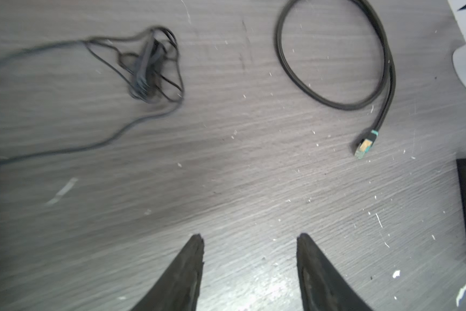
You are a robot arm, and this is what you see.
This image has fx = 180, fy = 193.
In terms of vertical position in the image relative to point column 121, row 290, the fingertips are further up.
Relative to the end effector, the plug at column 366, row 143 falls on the right.
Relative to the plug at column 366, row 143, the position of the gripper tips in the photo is lower.
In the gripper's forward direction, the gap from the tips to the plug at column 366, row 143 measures 13.4 cm.
